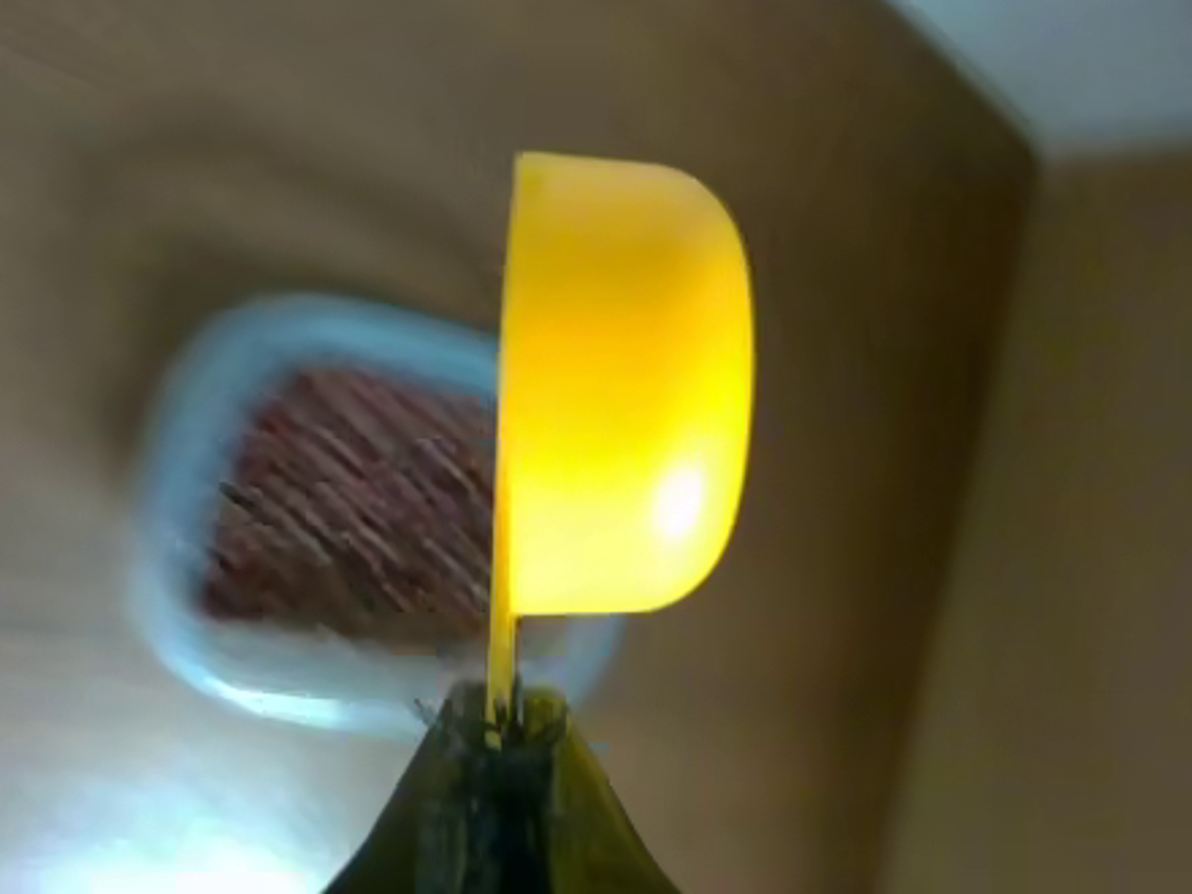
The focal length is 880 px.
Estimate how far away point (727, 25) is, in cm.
43.3
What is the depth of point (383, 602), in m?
0.31
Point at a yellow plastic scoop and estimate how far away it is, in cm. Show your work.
Location: (627, 288)
Opposite edges: (617, 610), (634, 163)
Size in pixels = √((634 - 617)² + (610 - 163)²) = 447 px
Physical size ≈ 5.7 cm
Depth = focal length × physical size / size in pixels = 880 × 5.7 / 447 = 11.2 cm
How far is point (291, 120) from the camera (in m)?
0.31
